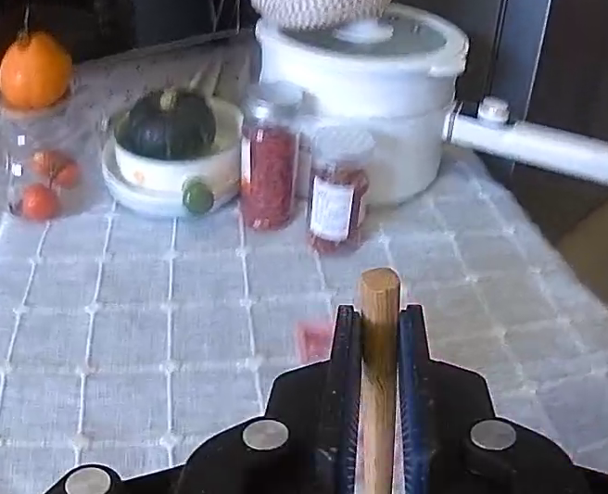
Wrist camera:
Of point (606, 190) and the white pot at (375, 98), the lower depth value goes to the white pot at (375, 98).
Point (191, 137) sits 60 cm from the camera.
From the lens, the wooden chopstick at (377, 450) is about 14 cm away.
